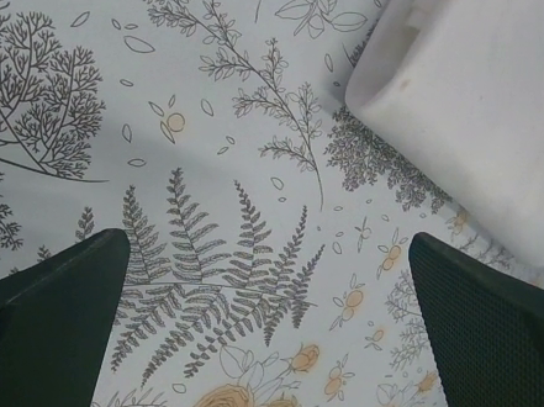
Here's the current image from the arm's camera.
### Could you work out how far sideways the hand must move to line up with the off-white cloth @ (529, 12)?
I'd say 12.9cm right.

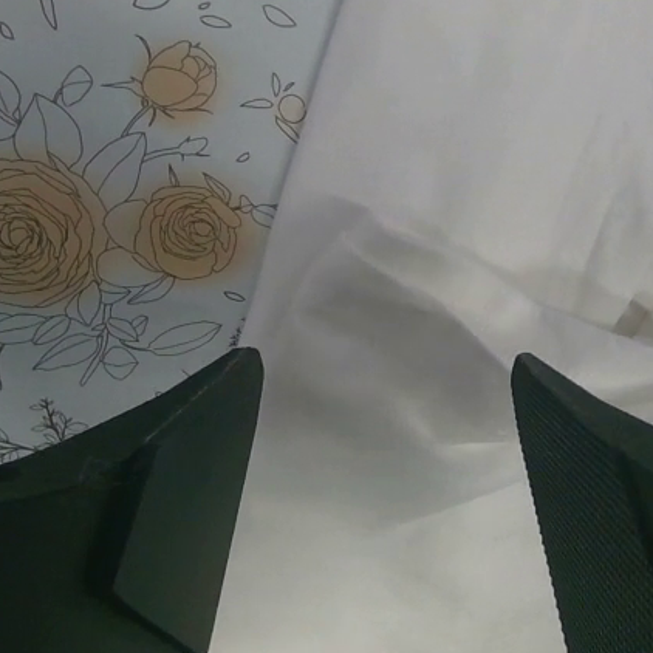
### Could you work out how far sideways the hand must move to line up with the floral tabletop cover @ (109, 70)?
I'd say 6.8cm left.

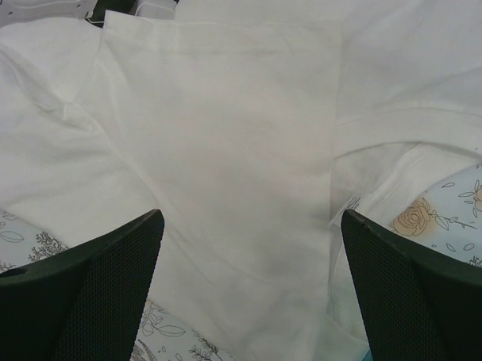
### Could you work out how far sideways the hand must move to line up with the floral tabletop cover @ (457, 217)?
I'd say 14.3cm right.

